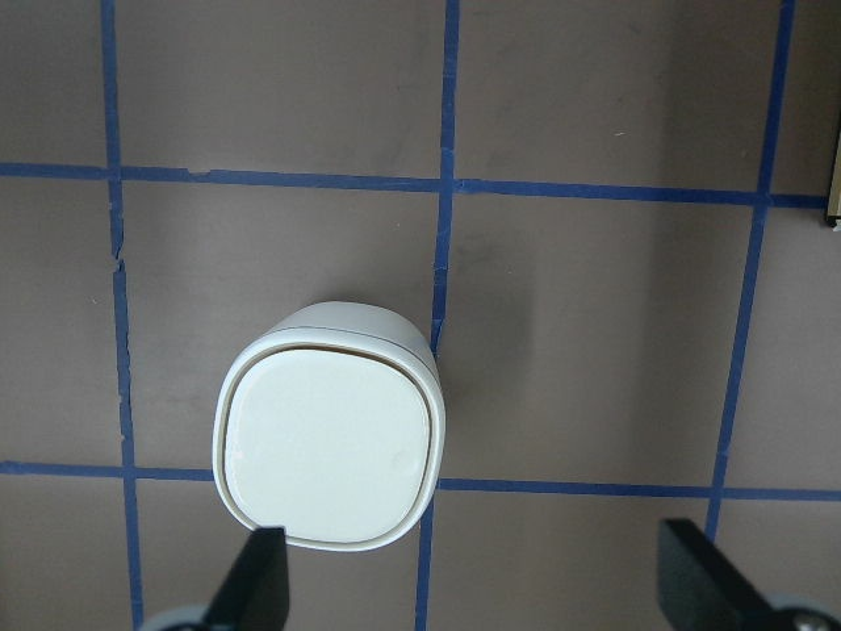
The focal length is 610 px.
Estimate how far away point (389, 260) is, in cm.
45.7
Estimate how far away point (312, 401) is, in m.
0.338
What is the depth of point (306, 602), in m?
0.516
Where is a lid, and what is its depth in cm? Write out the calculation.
Position in the image: (325, 426)
Edge pixels: (225, 445), (429, 445)
Size in the image = 429 − 225 = 204 px
Actual size ≈ 11.5 cm
Distance from the camera = focal length × actual size ÷ size in the image = 610 × 11.5 ÷ 204 = 34.4 cm
